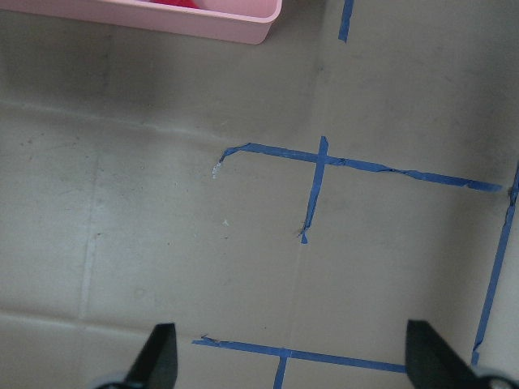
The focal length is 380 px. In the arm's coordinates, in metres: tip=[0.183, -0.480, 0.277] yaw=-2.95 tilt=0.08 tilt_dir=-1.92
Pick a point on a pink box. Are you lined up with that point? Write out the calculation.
Pink box: pixel (235, 20)
Spot straight below the gripper: (262, 233)
Error right in the image ≈ -0.023 m
Error up in the image ≈ 0.203 m
Image right, in the arm's axes = (cos(yaw), sin(yaw)) = (cos(-2.95), sin(-2.95)) = (-0.982, -0.190)
Image up, in the arm's axes = (-sin(yaw), cos(yaw)) = (0.190, -0.982)
Move = error right * image right + error up * image up = -0.023 * (-0.982, -0.190) + 0.203 * (0.190, -0.982) = (0.061, -0.195) m
Target = tip + move = (0.183, -0.480) + (0.061, -0.195) = (0.244, -0.675) m
Length of the move = sqrt(0.061^2 + (-0.195)^2) = 0.204 m
Lined up (within 0.02 m)? 0.204 >= 0.02, so no
